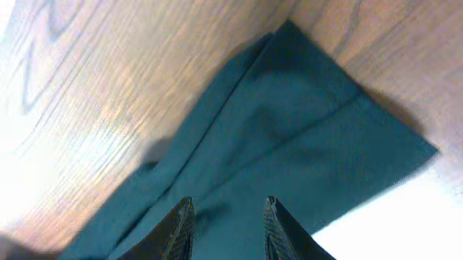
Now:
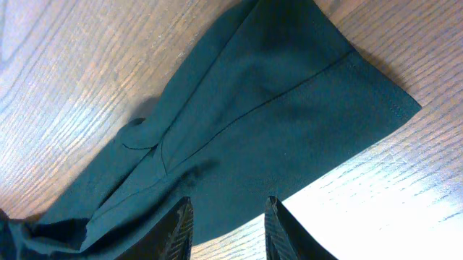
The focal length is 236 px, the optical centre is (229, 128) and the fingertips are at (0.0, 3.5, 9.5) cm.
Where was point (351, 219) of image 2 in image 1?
out of view
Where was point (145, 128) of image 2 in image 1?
[158, 171]
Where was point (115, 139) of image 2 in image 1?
[129, 181]
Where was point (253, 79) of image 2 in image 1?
[263, 122]
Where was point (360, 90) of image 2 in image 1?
[372, 133]
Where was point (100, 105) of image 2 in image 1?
[114, 146]
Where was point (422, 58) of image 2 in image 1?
[438, 99]
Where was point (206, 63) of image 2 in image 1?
[215, 107]
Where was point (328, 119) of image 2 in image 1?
[342, 163]
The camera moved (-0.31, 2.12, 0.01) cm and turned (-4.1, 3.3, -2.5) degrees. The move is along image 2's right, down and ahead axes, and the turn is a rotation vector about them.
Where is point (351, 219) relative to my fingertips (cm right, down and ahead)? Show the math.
Match in image 1: out of view, so can't triangulate
Depth by eye: about 18.3 cm
Right of the camera = (x - centre x) * depth / focal length = (351 - 229) * 18.3 / 236 = 9.5 cm
Down from the camera = (y - centre y) * depth / focal length = (219 - 128) * 18.3 / 236 = 7.1 cm
Offset = (right, down, depth) - fingertips = (9.5, 7.1, 18.3) - (0.0, 3.5, 9.5) = (9.5, 3.6, 8.8) cm
Would the fingertips close on that exact spot? no
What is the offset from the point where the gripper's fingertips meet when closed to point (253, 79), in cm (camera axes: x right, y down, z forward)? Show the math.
Match in image 1: (263, 122)
Lens distortion: small
With the camera's turn undone = (263, 122) rotated by (4.1, -3.3, 2.5) degrees = (250, 106)
Shift in y = 106 - 79 = 27 px
Pixels from centre = 106 - 128 = -22 px
Depth = (focal length * move down - pixels from centre * move ahead) / shift = (236 * 2.12 - (-22) * 0.01) / 27 = (500.32 - (-0.22)) / 27 = 500.54 / 27 = 18.5 cm
Right of the camera = (x - centre x) * depth / focal length = (253 - 229) * 18.5 / 236 = 1.9 cm
Down from the camera = (y - centre y) * depth / focal length = (79 - 128) * 18.5 / 236 = -3.8 cm
Offset = (right, down, depth) - fingertips = (1.9, -3.8, 18.5) - (0.0, 3.5, 9.5) = (1.9, -7.3, 9.0) cm
Would the fingertips close on that exact spot? no
